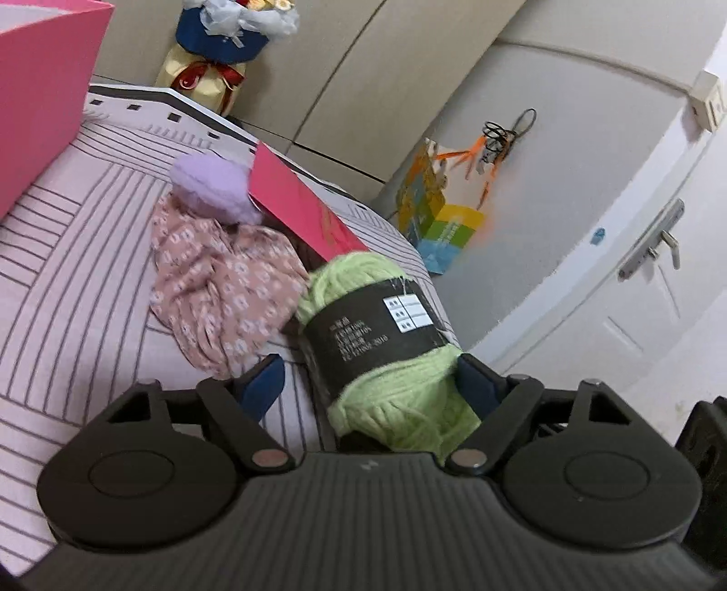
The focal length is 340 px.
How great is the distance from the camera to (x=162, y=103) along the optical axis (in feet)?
0.994

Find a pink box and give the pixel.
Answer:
(41, 96)

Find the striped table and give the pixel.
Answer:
[68, 282]

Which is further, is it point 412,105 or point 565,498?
point 412,105

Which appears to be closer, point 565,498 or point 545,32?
point 565,498

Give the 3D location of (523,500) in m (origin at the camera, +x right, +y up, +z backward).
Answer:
(0.027, -0.037, -0.044)

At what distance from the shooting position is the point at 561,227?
0.535m

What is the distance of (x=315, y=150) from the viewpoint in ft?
3.073

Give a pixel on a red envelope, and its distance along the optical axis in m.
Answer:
[305,205], 0.234 m

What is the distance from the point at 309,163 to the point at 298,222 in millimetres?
830

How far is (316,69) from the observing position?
2.498 ft

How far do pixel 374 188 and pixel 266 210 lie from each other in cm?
95.1

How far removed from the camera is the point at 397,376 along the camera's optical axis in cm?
13.6

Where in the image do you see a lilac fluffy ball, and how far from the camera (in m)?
(214,187), 0.158 m

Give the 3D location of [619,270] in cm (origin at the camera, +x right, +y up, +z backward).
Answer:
(51.4, 2.2, -55.3)

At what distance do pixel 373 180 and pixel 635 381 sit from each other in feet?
4.145

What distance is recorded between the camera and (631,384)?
988 millimetres

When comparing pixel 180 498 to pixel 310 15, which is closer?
pixel 180 498

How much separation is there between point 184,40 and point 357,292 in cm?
63.0

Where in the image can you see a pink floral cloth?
[223, 291]

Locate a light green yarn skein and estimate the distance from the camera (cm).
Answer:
(382,337), 14.2 cm

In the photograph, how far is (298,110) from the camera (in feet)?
2.731

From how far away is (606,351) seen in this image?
0.753 metres
